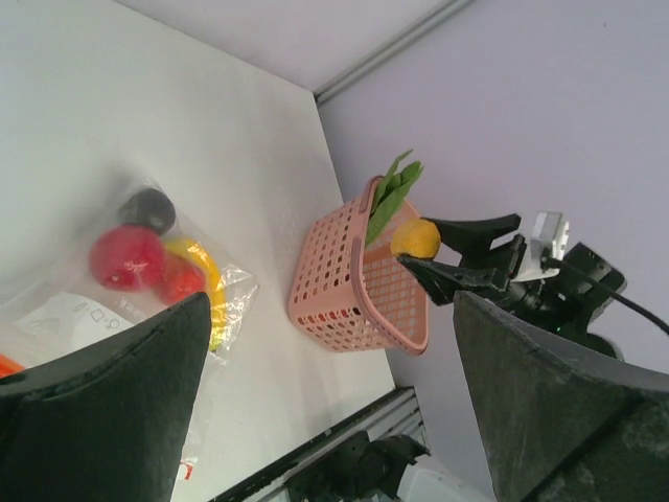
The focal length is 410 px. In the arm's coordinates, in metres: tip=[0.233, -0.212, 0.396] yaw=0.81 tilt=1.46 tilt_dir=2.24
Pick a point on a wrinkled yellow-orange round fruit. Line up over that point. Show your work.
Wrinkled yellow-orange round fruit: pixel (416, 240)
Spot straight below the gripper: (8, 411)
Offset right in the picture ≈ 0.275 m
Offset up in the picture ≈ 0.194 m
Picture right, in the arm's axes = (cos(yaw), sin(yaw)) = (cos(0.81), sin(0.81)) = (0.689, 0.724)
Picture up, in the arm's axes = (-sin(yaw), cos(yaw)) = (-0.724, 0.689)
Move = offset right × picture right + offset up × picture up = 0.275 × (0.689, 0.724) + 0.194 × (-0.724, 0.689) = (0.049, 0.333) m
Target = tip + move = (0.233, -0.212) + (0.049, 0.333) = (0.282, 0.121) m
Distance to move = √(0.049² + 0.333²) = 0.337 m
Lined up before the move (within 0.02 m)? 0.337 ≥ 0.02, so no
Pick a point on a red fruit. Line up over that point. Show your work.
Red fruit: pixel (127, 258)
Spot straight below the gripper: (8, 411)
Offset right in the picture ≈ 0.040 m
Offset up in the picture ≈ 0.150 m
Picture right, in the arm's axes = (cos(yaw), sin(yaw)) = (cos(0.81), sin(0.81)) = (0.689, 0.724)
Picture up, in the arm's axes = (-sin(yaw), cos(yaw)) = (-0.724, 0.689)
Move = offset right × picture right + offset up × picture up = 0.040 × (0.689, 0.724) + 0.150 × (-0.724, 0.689) = (-0.081, 0.132) m
Target = tip + move = (0.233, -0.212) + (-0.081, 0.132) = (0.152, -0.080) m
Distance to move = √((-0.081)² + 0.132²) = 0.155 m
Lined up before the move (within 0.02 m)? 0.155 ≥ 0.02, so no
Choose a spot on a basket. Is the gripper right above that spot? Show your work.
Basket: pixel (353, 300)
Spot straight below the gripper: (8, 411)
Offset right in the picture ≈ 0.318 m
Offset up in the picture ≈ 0.166 m
Picture right, in the arm's axes = (cos(yaw), sin(yaw)) = (cos(0.81), sin(0.81)) = (0.689, 0.724)
Picture up, in the arm's axes = (-sin(yaw), cos(yaw)) = (-0.724, 0.689)
Move = offset right × picture right + offset up × picture up = 0.318 × (0.689, 0.724) + 0.166 × (-0.724, 0.689) = (0.099, 0.345) m
Target = tip + move = (0.233, -0.212) + (0.099, 0.345) = (0.332, 0.133) m
Distance to move = √(0.099² + 0.345²) = 0.359 m
Lined up (within 0.02 m)? 0.359 ≥ 0.02, so no
